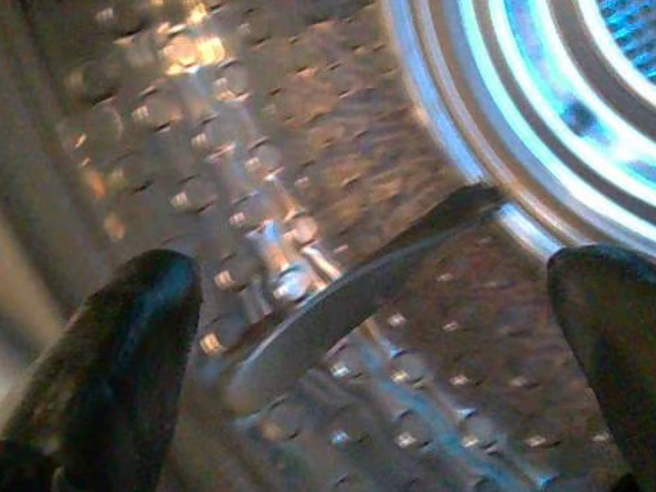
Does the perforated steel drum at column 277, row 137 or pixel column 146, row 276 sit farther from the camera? the perforated steel drum at column 277, row 137
